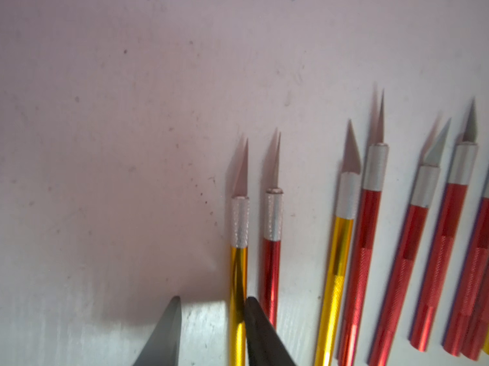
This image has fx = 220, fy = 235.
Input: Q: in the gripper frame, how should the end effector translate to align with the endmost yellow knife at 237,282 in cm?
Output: Right 1cm / up 1cm.
